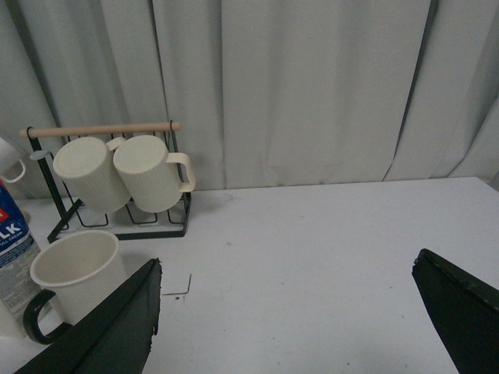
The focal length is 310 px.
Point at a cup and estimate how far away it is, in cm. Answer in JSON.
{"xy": [144, 164], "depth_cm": 42.2}
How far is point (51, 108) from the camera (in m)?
0.53
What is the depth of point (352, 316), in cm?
37.9
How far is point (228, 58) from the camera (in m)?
0.48
